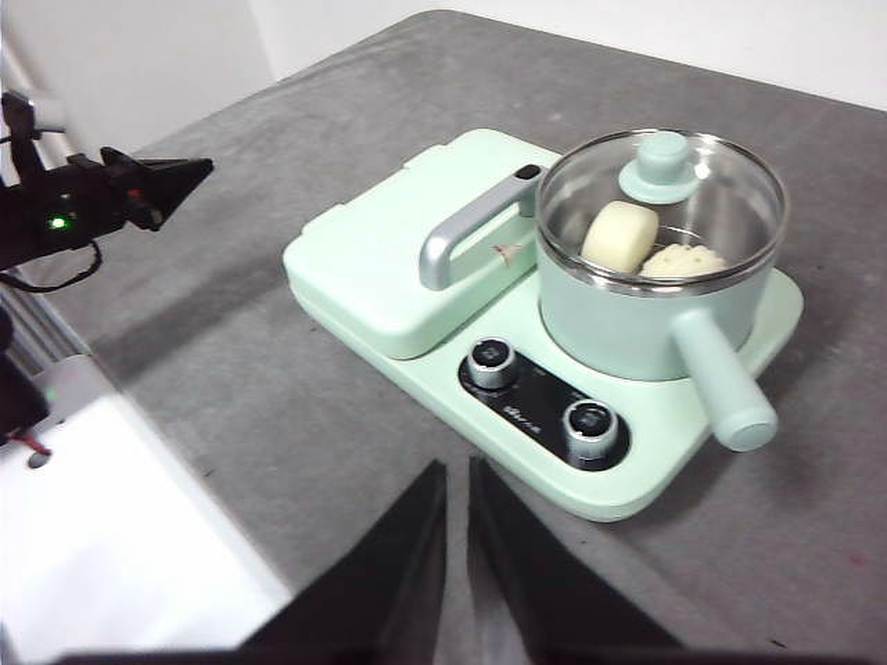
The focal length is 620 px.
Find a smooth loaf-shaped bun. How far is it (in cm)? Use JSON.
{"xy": [620, 238], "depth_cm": 42.1}
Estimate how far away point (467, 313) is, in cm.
47.7
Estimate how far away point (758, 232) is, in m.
0.398
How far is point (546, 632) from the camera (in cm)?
6.8
